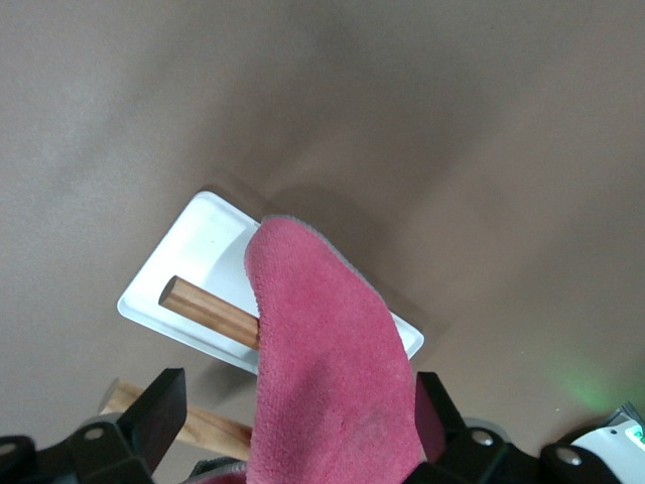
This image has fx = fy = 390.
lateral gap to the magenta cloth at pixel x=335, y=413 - 0.6in to the right
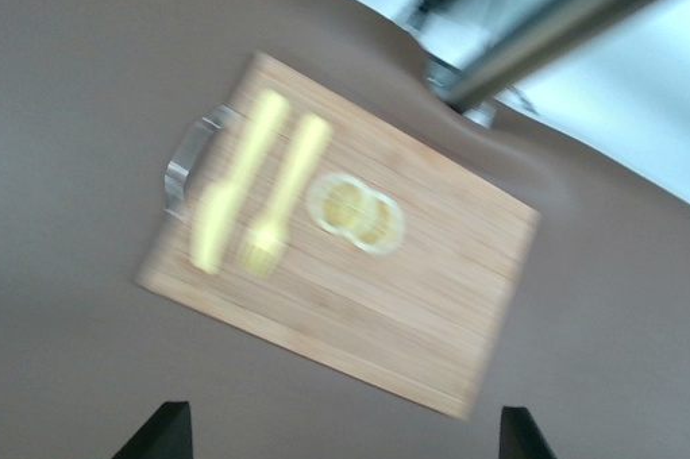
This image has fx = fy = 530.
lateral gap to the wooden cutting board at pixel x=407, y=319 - 1.4in to the right
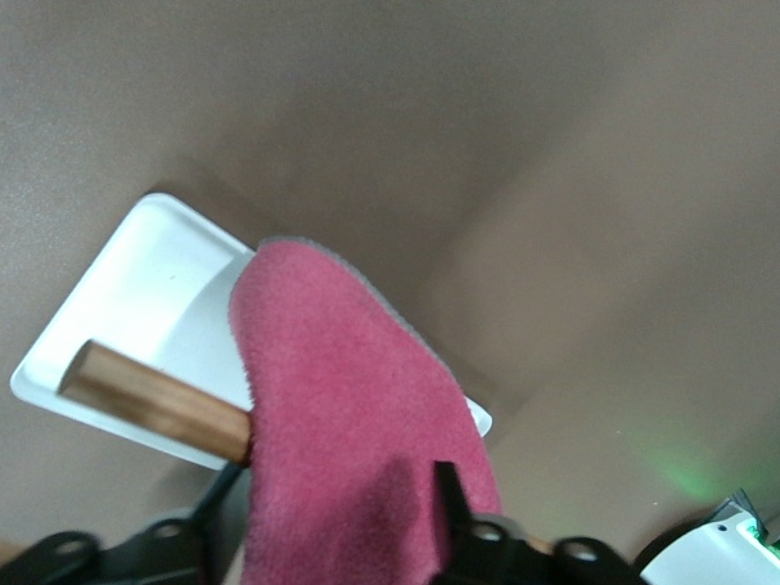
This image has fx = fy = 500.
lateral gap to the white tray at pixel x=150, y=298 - 3.3in to the left
